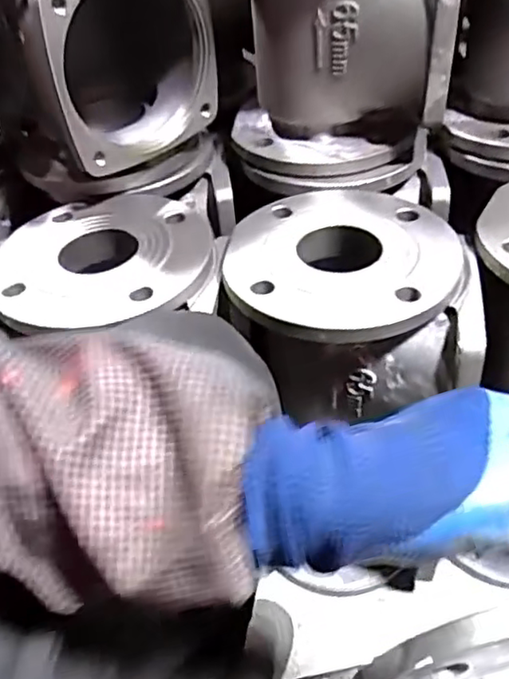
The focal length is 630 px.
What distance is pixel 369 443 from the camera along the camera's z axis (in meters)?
0.24

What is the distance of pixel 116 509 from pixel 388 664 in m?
0.16

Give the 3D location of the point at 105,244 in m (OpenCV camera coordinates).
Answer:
(-0.124, -0.079, 0.527)

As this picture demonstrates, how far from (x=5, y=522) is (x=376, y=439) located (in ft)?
0.47

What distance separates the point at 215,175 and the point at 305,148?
96 millimetres

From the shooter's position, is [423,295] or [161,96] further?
[161,96]

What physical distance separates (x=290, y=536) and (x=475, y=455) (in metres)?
0.07

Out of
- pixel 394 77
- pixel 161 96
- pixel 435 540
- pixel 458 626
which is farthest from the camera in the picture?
pixel 161 96

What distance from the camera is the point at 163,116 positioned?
570mm

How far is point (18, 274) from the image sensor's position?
499 mm

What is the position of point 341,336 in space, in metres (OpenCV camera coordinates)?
(0.058, -0.002, 0.426)

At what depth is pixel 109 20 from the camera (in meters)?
0.48

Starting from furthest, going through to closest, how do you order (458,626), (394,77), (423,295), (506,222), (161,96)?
(161,96) → (394,77) → (506,222) → (423,295) → (458,626)

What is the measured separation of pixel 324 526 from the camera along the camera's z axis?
0.736ft

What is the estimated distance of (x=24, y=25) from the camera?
495 millimetres

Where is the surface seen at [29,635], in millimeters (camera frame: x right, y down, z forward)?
(-103, 135, 285)

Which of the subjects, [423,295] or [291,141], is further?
[291,141]

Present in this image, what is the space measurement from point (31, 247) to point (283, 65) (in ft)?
0.92

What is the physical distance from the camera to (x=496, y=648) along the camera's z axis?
0.952 feet

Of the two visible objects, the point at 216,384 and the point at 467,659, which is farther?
the point at 467,659

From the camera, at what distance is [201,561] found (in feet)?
0.70

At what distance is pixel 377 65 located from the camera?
1.754 feet

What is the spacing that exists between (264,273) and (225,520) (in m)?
0.28
